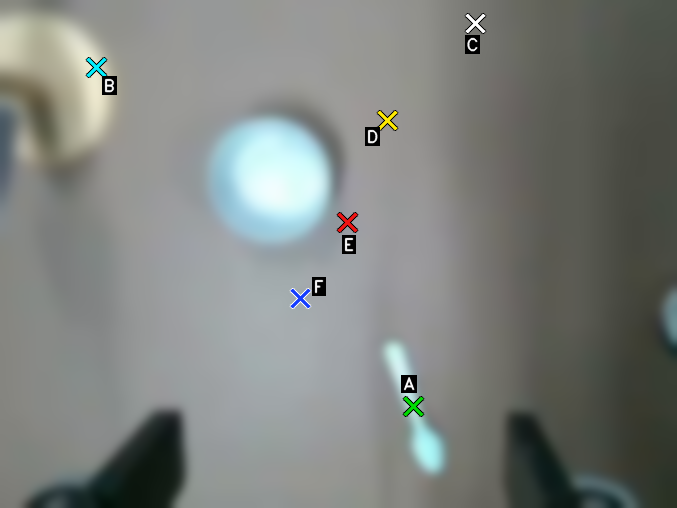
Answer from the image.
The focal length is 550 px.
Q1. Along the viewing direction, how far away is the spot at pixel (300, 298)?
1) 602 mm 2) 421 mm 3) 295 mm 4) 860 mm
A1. 1

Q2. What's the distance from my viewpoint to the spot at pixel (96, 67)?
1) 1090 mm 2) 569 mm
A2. 2

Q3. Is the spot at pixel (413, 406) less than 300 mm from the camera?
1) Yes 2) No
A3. 2

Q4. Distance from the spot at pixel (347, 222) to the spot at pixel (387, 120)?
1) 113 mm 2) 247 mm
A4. 1

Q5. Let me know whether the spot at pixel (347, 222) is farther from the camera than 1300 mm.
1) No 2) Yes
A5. 1

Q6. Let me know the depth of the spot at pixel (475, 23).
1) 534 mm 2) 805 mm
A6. 1

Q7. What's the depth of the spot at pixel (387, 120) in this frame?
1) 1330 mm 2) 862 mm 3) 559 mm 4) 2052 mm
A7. 3

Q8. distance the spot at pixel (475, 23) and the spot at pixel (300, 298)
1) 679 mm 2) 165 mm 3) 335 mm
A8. 3

